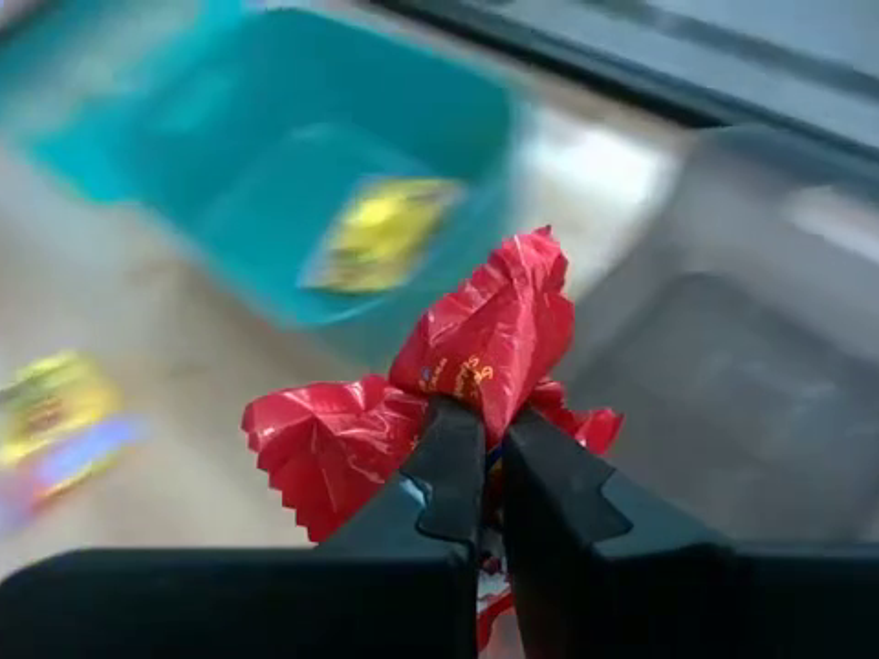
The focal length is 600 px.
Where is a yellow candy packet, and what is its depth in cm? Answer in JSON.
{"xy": [367, 257], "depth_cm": 30.3}
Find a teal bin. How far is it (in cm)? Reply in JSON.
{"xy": [310, 108], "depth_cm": 37.6}
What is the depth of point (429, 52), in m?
0.283
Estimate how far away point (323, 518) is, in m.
0.110
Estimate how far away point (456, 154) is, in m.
0.318
